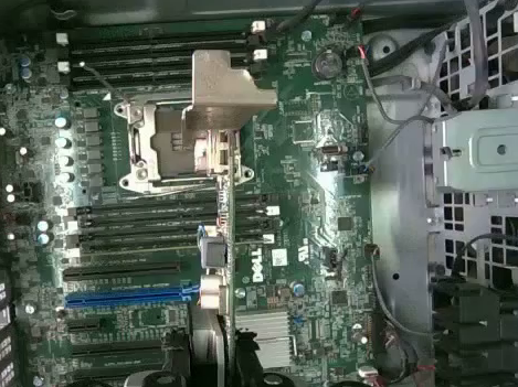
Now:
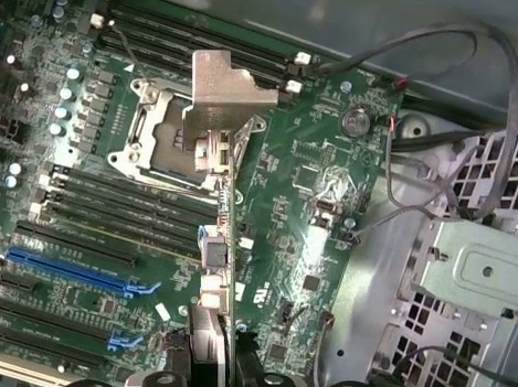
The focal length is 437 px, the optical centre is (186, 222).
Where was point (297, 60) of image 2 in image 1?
[254, 29]
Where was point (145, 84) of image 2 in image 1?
[127, 105]
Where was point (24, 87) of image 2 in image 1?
[23, 151]
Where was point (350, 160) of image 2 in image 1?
[336, 100]
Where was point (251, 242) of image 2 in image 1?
[276, 208]
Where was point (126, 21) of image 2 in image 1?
[89, 57]
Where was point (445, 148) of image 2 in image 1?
[418, 54]
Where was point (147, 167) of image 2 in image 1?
[157, 178]
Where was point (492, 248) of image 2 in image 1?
[497, 127]
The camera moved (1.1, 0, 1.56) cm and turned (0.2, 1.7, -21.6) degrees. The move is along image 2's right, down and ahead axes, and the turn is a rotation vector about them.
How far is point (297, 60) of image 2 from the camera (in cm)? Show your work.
Same point in image 1: (254, 29)
Lens distortion: small
Corrected for the turn = (254, 29) rotated by (-0.2, -1.7, 21.6) degrees = (306, 68)
Shift in x = 306 - 297 = 9 px, too small to triangulate
Depth ≈ 29.7 cm
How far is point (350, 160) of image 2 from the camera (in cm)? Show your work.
Same point in image 1: (336, 100)
Lens distortion: small
Corrected for the turn = (336, 100) rotated by (-0.2, -1.7, 21.6) degrees = (355, 164)
Shift in x = 355 - 350 = 5 px, too small to triangulate
Depth ≈ 32.0 cm
